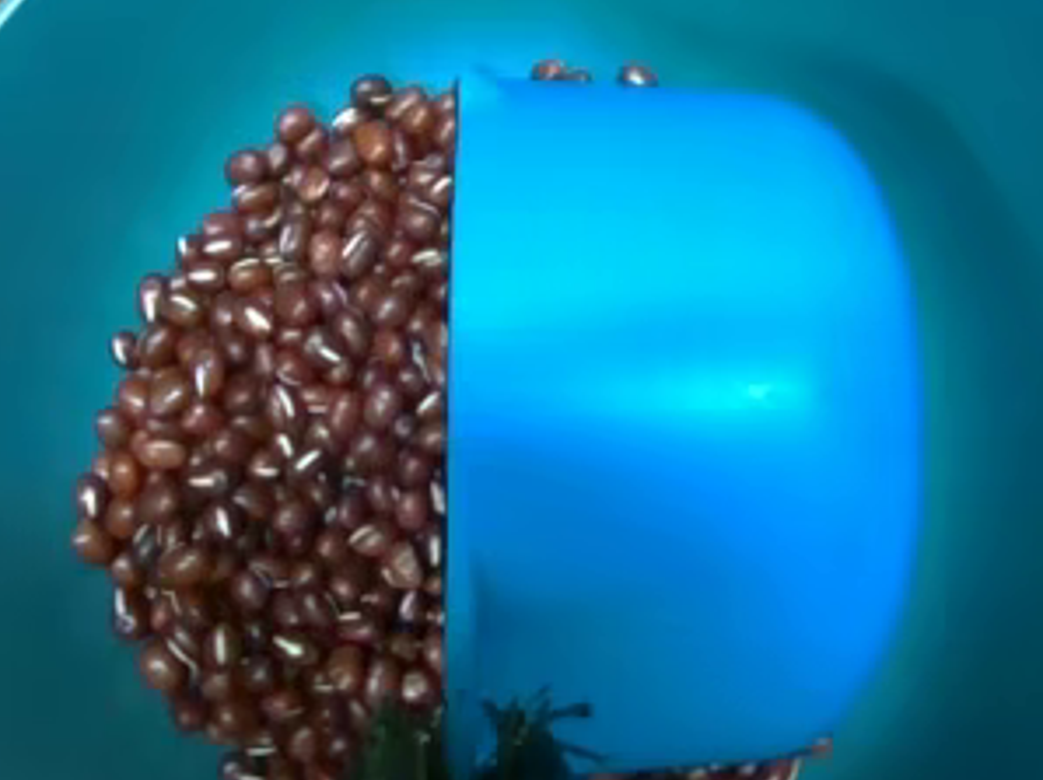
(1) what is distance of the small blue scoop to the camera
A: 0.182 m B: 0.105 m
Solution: B
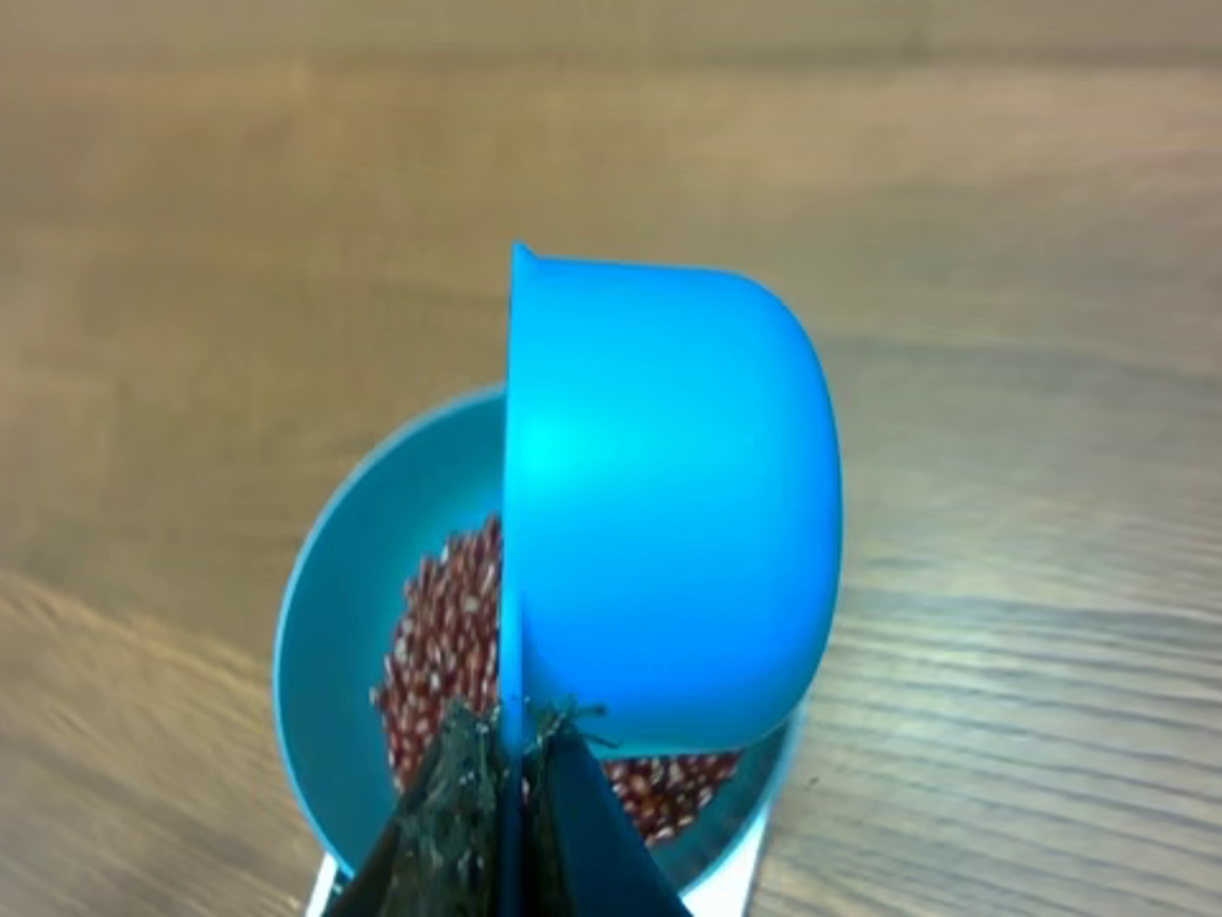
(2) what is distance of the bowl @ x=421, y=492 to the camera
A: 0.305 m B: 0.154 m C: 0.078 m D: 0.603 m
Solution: A
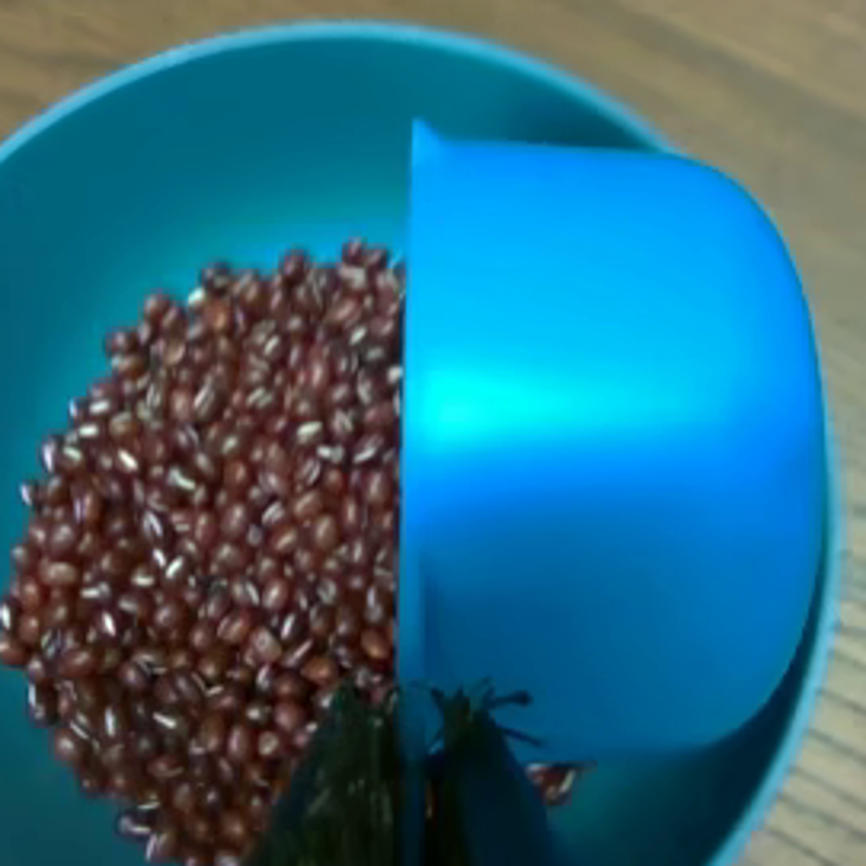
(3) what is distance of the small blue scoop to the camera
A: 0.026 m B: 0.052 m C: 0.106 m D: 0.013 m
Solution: C
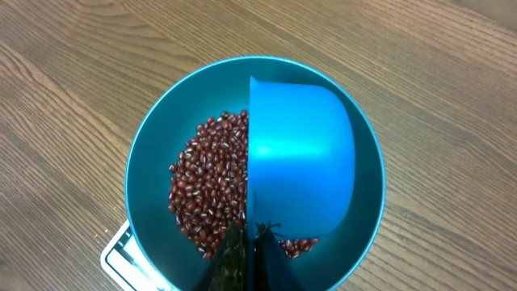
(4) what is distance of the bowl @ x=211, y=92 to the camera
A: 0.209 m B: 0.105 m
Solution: A
